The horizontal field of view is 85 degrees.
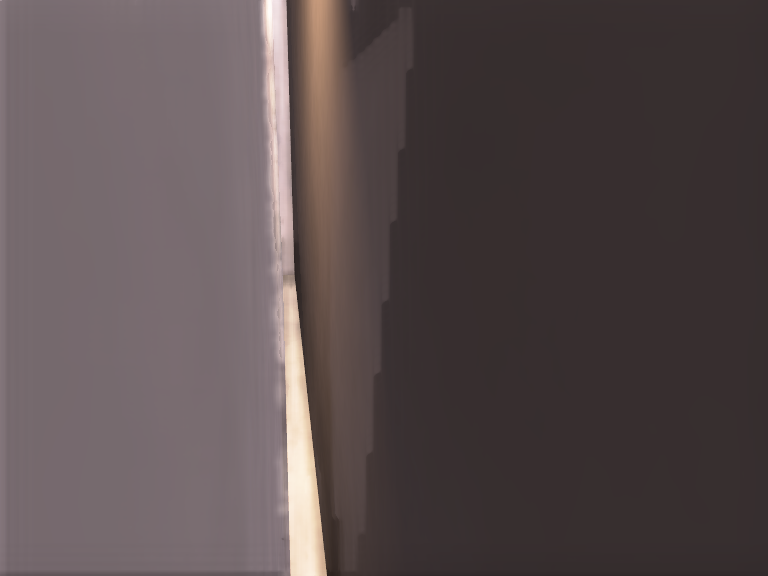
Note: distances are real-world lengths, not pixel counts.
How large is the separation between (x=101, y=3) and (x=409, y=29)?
22.4 centimetres

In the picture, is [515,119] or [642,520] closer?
[642,520]

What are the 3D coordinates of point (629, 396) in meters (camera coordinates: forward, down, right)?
(0.087, 0.022, 0.051)

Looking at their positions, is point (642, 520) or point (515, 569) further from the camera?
point (515, 569)

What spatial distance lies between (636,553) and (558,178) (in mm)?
85

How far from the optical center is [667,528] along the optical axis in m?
0.079

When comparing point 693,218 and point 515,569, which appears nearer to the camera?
point 693,218

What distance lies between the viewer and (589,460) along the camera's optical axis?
0.099 m

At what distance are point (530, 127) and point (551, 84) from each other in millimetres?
12

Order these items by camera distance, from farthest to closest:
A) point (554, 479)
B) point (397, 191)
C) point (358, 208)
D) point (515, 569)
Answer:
point (358, 208), point (397, 191), point (515, 569), point (554, 479)

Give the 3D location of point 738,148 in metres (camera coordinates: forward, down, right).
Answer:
(0.064, -0.021, 0.054)

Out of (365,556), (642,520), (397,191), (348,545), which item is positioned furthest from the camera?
(348,545)

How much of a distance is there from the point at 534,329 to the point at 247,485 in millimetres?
90

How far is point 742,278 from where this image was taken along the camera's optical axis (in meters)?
0.064

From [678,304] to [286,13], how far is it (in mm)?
2911

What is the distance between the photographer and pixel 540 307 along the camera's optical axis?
0.116m

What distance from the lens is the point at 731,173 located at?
0.215 feet

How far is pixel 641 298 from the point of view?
0.272 ft

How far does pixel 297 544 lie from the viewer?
102.3cm

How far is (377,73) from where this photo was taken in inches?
11.55

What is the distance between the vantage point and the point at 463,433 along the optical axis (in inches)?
6.72

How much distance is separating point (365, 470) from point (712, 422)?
372 mm

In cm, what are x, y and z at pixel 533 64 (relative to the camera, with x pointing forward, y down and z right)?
(11.5, -6.1, 4.1)
